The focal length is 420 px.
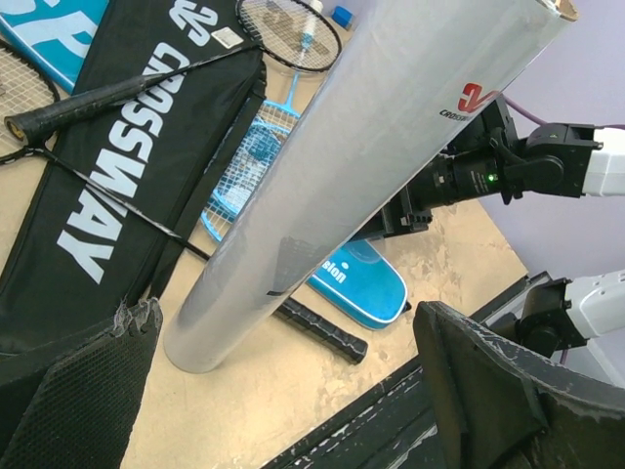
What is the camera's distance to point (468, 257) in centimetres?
72.8

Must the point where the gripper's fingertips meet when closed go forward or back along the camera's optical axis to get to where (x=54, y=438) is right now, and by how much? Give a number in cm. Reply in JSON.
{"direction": "back", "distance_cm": 6.1}

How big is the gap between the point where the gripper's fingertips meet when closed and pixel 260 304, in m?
0.148

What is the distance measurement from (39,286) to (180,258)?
0.436 feet

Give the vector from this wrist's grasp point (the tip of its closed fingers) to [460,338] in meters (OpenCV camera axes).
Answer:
(0.048, 0.003, -0.030)

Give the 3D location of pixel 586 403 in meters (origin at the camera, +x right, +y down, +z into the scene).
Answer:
(0.045, 0.028, 0.067)

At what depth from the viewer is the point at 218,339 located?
1.122ft

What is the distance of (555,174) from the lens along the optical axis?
41.0cm

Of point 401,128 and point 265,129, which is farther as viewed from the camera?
point 265,129

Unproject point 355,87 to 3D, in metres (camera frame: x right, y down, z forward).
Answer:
(0.018, -0.059, 0.170)

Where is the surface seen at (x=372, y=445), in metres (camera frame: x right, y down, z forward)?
(0.065, 0.226, 0.446)

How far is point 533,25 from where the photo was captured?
13.2 cm

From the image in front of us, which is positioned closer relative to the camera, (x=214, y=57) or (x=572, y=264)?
(x=214, y=57)

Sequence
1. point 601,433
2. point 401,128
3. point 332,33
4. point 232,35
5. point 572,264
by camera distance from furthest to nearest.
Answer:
point 332,33 → point 572,264 → point 232,35 → point 401,128 → point 601,433

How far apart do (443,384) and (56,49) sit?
1.890ft

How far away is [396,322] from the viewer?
0.562 metres

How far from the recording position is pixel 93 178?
449mm

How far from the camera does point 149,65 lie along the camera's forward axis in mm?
559

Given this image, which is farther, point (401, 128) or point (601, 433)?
point (401, 128)

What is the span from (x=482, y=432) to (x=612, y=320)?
48.7 cm

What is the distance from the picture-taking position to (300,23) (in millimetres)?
815

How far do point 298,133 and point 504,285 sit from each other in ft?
2.145

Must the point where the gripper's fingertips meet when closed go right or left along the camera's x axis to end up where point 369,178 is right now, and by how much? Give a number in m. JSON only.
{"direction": "right", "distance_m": 0.032}

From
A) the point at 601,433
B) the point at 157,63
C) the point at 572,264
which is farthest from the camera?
the point at 572,264

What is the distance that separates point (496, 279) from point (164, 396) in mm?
589

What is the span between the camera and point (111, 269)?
1.324ft

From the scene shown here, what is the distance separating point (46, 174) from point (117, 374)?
1.271 ft
